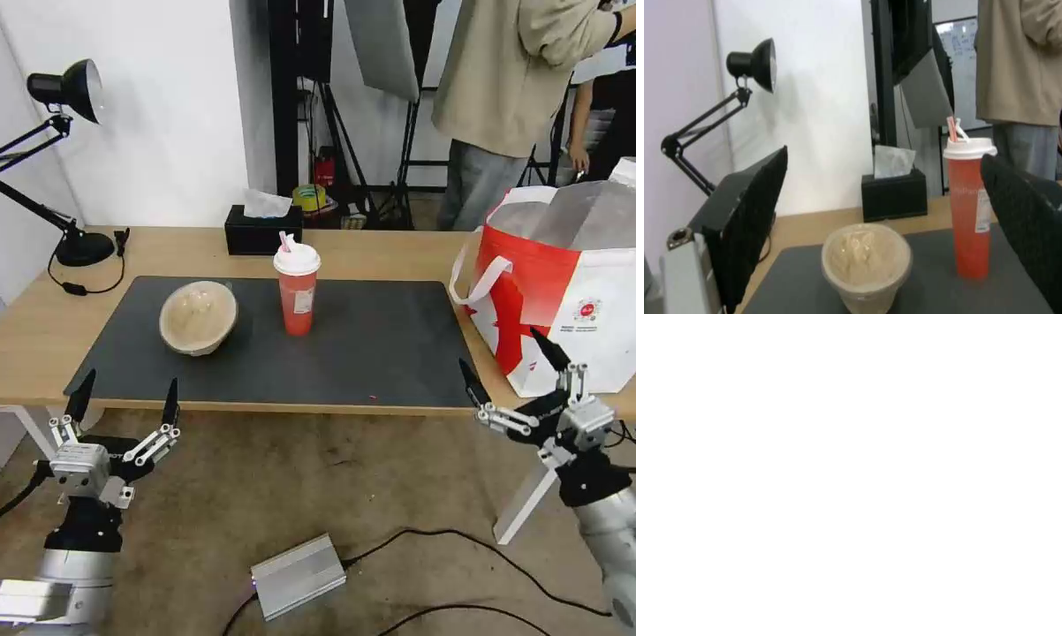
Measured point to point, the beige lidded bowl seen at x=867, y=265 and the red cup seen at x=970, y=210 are 0.209 m apart.
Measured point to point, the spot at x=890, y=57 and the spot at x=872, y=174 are 0.385 m apart.
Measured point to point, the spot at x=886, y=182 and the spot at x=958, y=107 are 2.630 m apart.
